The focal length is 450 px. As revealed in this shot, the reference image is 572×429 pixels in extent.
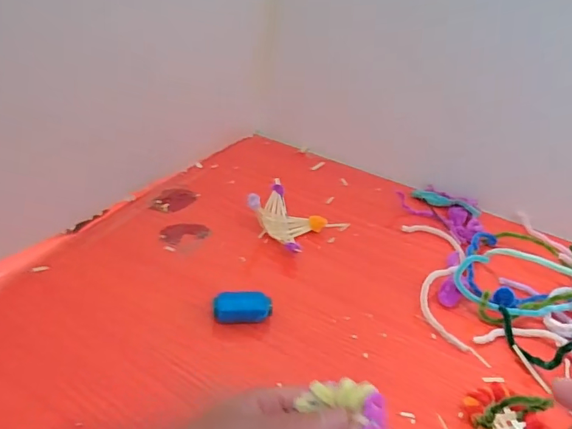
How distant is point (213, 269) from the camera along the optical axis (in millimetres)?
479

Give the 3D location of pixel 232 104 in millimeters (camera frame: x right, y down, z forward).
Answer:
(-84, -174, 708)

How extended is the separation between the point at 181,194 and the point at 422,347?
34.4cm

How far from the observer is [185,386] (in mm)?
372

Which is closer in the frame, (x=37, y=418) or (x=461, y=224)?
(x=37, y=418)

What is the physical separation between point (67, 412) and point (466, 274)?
40.7cm

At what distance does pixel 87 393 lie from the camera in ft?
1.137

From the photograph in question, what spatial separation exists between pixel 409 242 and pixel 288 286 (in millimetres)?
171

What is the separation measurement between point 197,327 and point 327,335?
0.402 ft

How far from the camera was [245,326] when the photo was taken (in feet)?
1.392

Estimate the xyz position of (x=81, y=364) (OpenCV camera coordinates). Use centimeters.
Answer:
(-16.6, 12.3, 36.5)

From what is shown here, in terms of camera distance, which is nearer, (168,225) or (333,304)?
(333,304)

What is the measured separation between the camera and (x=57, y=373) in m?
0.353

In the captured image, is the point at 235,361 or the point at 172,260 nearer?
the point at 235,361

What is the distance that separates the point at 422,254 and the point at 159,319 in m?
0.304

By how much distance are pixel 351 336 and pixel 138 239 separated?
9.96 inches

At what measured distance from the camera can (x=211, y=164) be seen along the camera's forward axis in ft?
2.107

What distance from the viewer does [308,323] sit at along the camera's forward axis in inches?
16.98

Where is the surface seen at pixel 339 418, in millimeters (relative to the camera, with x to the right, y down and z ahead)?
(28, 107, 234)

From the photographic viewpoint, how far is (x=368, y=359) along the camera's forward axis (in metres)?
0.402

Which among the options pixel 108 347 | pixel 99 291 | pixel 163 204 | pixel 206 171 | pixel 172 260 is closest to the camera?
pixel 108 347

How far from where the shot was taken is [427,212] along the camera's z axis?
1.950 feet

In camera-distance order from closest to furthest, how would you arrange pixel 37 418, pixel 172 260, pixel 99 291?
pixel 37 418
pixel 99 291
pixel 172 260
